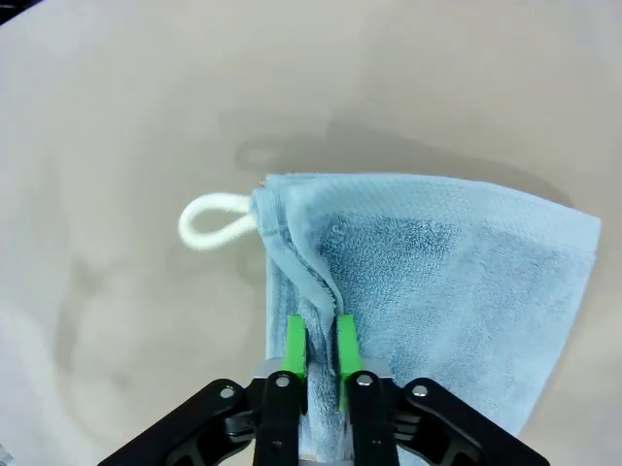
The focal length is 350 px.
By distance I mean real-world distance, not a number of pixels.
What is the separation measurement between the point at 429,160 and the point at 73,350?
30.0 cm

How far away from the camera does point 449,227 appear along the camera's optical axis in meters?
0.143

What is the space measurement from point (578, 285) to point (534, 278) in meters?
0.033

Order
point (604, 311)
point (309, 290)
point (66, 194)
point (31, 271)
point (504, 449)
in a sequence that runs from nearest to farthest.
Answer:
point (504, 449)
point (309, 290)
point (604, 311)
point (66, 194)
point (31, 271)

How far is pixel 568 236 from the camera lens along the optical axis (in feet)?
0.451

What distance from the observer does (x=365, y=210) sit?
142 millimetres

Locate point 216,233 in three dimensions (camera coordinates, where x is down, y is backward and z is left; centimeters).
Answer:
(-0.3, -18.7, 5.2)

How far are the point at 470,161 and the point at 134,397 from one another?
0.939 ft

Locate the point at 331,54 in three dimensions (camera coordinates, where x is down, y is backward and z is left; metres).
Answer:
(-0.090, -0.155, -0.009)

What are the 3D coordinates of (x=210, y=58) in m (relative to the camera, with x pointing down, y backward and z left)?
(-0.095, -0.164, 0.054)

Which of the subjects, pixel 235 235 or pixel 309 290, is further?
pixel 235 235

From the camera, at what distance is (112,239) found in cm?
20.1

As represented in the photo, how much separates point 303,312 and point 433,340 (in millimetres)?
67

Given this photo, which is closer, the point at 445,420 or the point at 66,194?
the point at 445,420

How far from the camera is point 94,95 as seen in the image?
17.8 centimetres

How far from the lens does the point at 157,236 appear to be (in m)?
0.195

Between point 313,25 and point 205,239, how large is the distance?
127 mm

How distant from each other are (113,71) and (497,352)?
0.269 meters

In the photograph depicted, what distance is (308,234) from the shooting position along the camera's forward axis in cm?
13.9

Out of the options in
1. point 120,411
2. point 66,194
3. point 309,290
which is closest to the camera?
point 309,290

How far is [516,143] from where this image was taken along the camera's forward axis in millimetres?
152

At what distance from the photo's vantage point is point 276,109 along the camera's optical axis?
0.166 meters

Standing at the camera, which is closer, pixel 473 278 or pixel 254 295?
pixel 473 278
